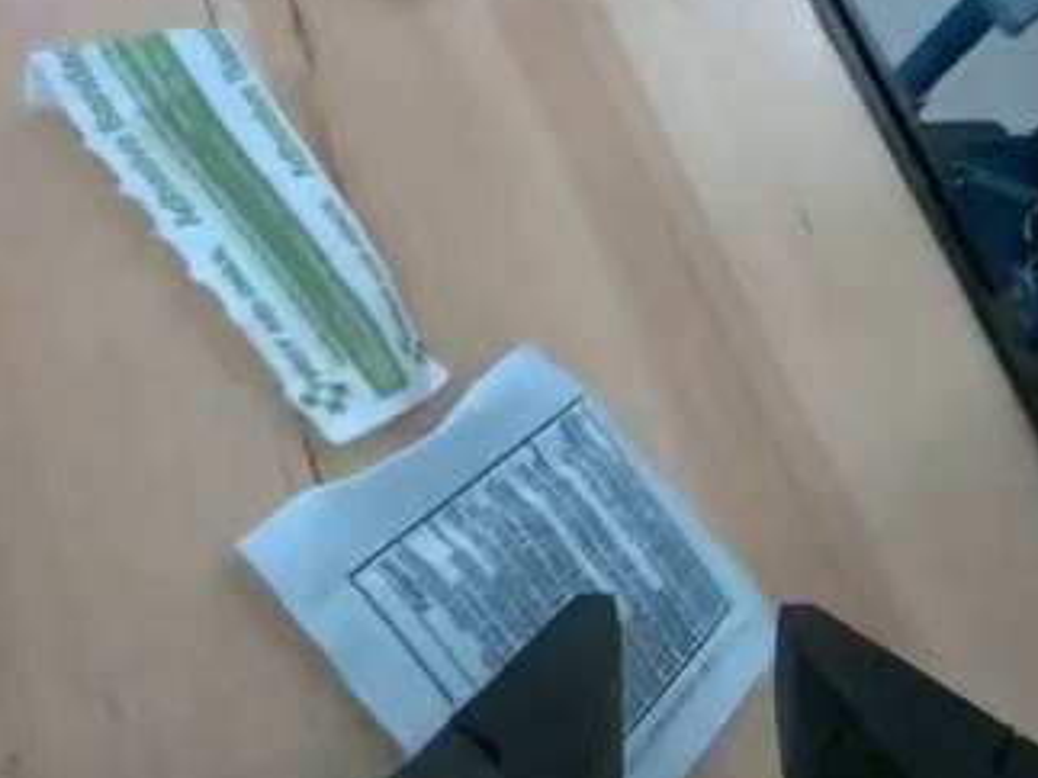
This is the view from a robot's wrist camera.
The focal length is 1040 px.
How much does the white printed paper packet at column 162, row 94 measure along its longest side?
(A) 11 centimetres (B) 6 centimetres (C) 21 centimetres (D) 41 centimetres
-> (B) 6 centimetres
